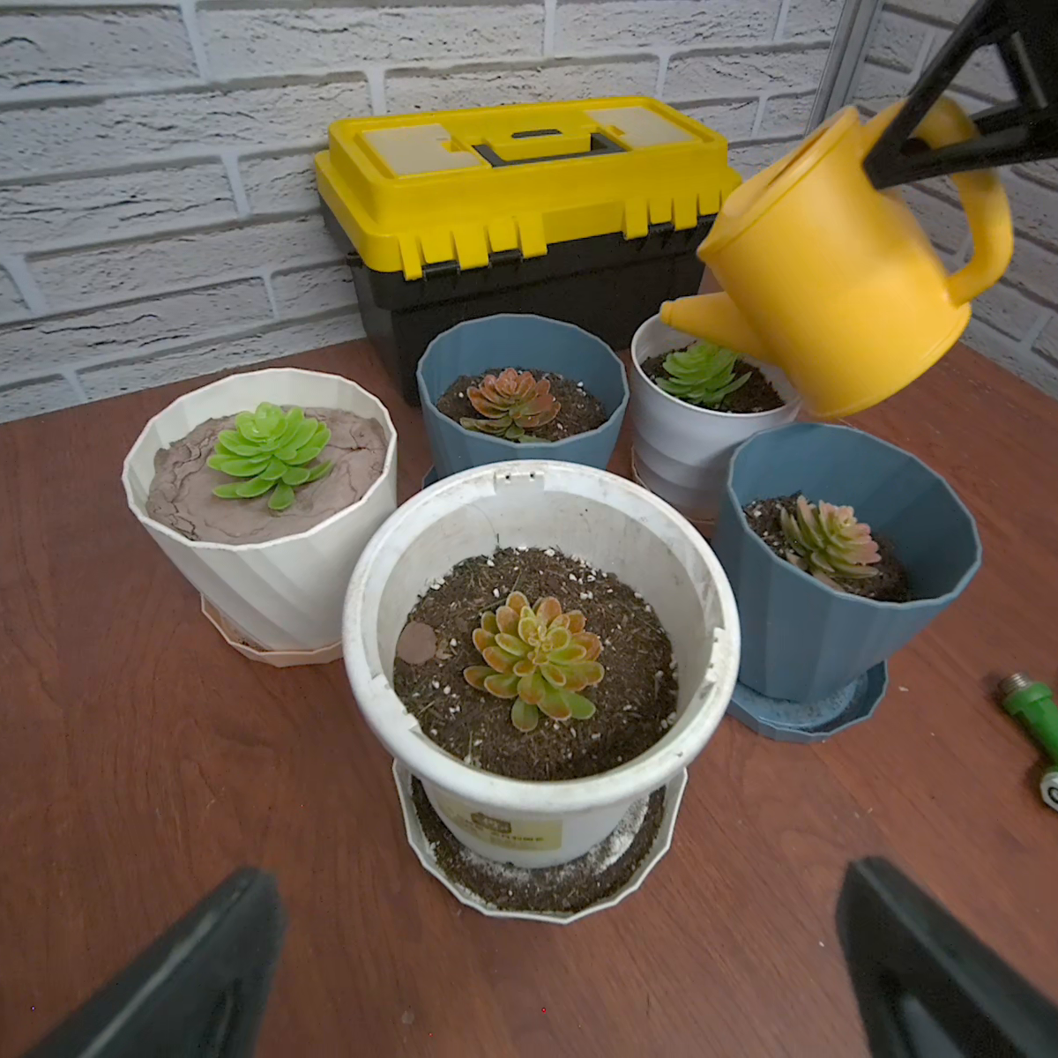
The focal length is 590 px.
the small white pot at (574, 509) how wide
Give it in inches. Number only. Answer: 6.4
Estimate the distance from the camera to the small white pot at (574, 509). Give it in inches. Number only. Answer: 12.4
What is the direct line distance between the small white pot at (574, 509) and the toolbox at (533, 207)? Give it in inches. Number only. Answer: 11.4
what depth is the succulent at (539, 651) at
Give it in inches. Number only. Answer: 10.4
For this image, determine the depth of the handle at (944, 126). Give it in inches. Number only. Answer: 10.8
